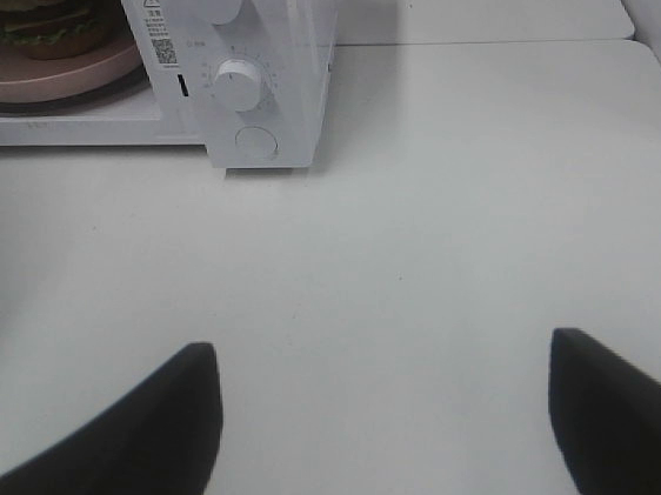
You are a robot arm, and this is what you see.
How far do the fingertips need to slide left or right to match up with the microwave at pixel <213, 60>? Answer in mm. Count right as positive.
-116
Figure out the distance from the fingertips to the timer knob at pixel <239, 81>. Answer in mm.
368
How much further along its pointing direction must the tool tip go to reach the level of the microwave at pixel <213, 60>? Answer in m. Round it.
0.37
